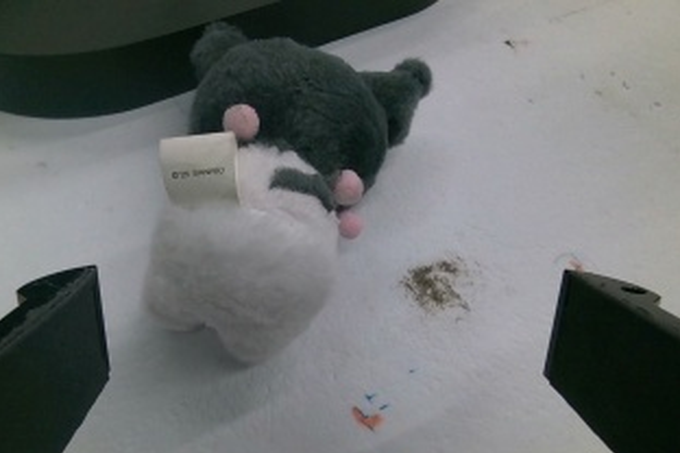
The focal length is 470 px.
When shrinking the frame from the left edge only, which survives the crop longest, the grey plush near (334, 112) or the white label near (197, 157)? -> the grey plush
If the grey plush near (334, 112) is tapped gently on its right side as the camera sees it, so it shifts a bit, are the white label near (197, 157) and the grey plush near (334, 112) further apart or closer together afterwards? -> closer together
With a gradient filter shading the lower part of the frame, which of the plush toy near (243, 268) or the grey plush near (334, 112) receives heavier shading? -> the plush toy
